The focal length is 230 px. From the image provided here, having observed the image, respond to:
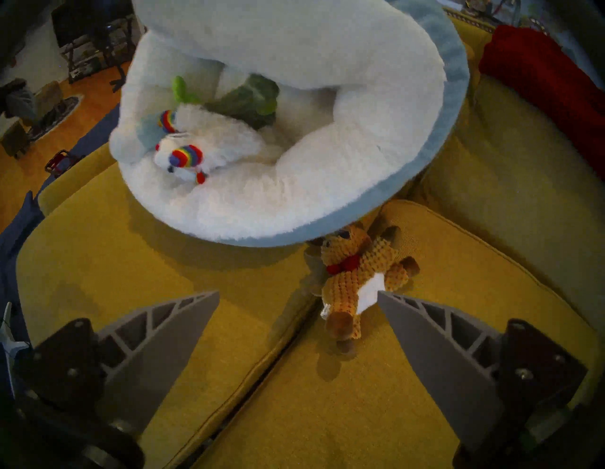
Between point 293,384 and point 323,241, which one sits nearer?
point 293,384

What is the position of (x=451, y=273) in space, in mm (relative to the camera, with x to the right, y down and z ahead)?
(231, 63, 326)

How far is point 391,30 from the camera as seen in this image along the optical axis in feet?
0.389

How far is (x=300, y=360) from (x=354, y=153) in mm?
258

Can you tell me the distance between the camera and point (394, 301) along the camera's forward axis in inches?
3.66

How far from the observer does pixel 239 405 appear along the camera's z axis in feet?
0.968

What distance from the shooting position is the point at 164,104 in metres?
0.360

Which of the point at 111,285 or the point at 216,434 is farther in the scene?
the point at 111,285

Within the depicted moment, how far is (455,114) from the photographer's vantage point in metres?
0.157

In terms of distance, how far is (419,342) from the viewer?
0.077 m

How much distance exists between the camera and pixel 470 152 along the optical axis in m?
0.367

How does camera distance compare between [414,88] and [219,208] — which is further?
[219,208]

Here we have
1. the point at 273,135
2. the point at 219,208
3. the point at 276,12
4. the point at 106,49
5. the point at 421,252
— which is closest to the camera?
the point at 276,12

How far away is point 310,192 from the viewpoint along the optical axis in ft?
0.691

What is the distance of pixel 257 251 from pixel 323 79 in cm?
24.0

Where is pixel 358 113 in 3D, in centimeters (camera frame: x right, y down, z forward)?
(5.3, -10.4, 19.4)

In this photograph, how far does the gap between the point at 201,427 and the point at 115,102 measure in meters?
2.962

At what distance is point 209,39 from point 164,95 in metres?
0.228

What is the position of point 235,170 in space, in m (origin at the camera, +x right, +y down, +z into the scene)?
(-0.070, -0.069, 0.254)

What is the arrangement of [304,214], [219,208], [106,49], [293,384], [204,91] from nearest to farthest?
[304,214]
[219,208]
[293,384]
[204,91]
[106,49]

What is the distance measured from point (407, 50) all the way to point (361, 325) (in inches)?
11.41

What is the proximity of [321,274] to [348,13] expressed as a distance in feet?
0.992

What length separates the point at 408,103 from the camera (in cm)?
15.3
